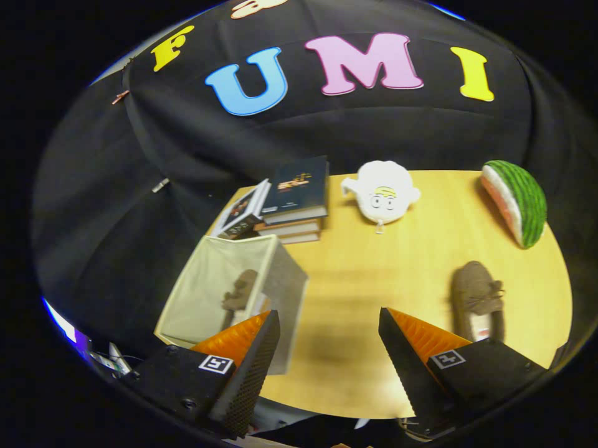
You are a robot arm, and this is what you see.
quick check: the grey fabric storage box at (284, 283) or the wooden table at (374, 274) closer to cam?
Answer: grey fabric storage box
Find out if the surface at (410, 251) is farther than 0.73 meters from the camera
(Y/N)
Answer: N
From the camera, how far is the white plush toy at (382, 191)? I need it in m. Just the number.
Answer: 0.442
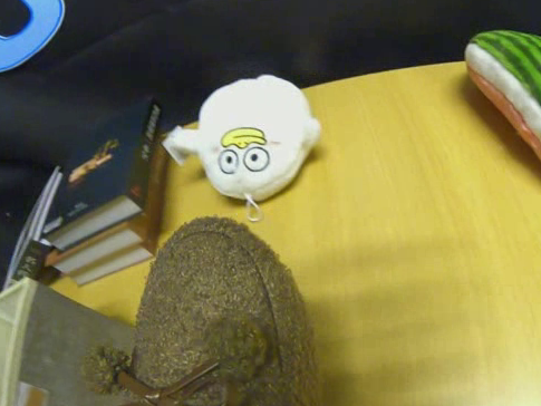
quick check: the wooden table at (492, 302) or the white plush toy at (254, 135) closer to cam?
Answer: wooden table
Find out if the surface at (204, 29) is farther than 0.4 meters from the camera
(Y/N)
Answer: Y
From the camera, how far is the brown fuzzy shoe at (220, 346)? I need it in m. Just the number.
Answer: 0.113
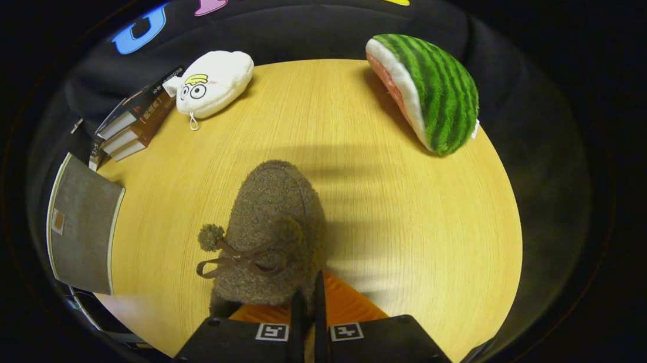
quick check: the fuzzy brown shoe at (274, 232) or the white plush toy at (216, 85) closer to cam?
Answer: fuzzy brown shoe
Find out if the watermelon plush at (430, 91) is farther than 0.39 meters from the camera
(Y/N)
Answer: N
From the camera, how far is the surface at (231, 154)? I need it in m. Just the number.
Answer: 0.244
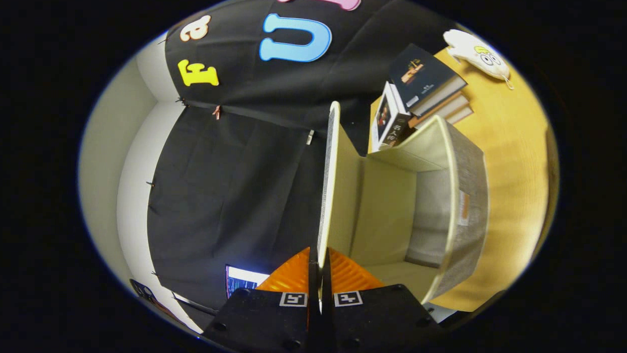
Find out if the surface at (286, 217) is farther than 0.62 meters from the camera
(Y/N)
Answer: Y
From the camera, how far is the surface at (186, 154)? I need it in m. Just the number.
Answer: 0.932
